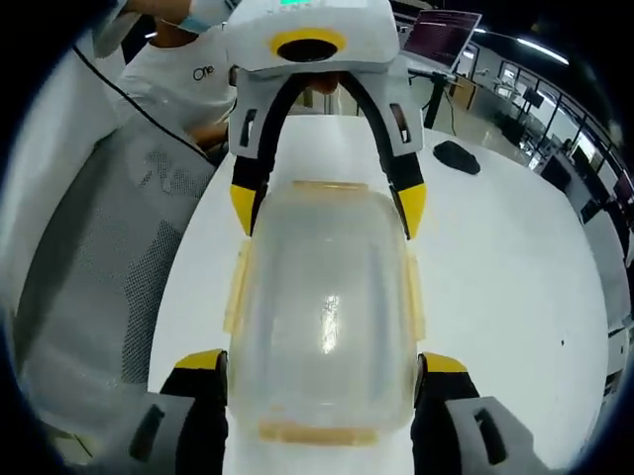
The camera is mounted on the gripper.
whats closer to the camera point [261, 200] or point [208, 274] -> That would be point [261, 200].
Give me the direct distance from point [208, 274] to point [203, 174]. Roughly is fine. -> Looks like 0.19 metres.
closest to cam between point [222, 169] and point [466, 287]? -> Point [466, 287], by the look of it.
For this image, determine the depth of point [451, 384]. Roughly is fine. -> 0.06 metres.
